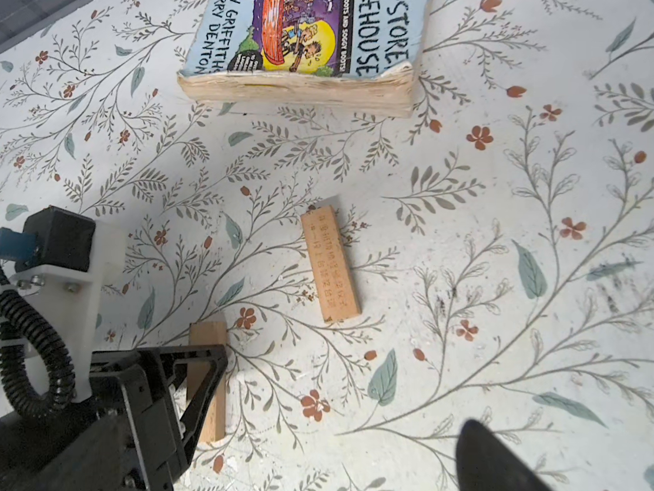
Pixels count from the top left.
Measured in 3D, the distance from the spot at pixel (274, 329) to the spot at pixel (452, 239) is 13.9 cm.
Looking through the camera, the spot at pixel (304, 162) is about 31.8 cm away.
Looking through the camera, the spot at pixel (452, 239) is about 27.8 cm away.
